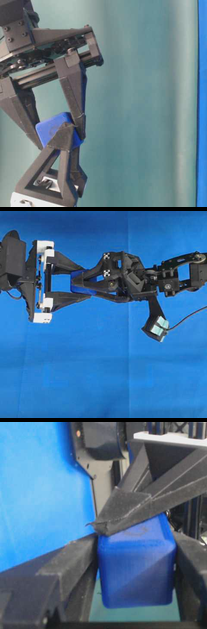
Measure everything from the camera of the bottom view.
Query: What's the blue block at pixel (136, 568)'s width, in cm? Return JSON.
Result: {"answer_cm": 3.5}
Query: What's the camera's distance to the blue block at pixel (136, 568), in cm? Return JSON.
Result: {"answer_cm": 12.7}
